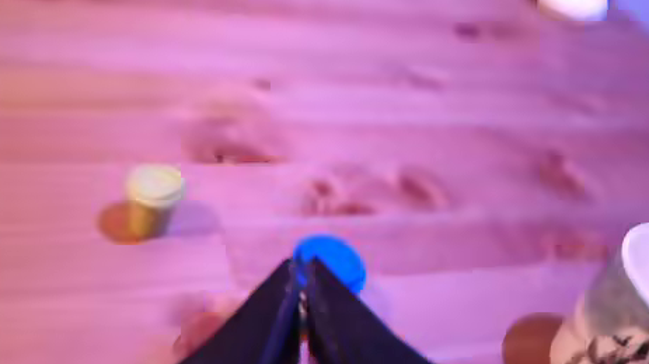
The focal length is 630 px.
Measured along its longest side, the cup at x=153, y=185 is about 3.9 centimetres.
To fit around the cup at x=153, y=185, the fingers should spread 2.5 centimetres.
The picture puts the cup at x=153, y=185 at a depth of 32.3 centimetres.
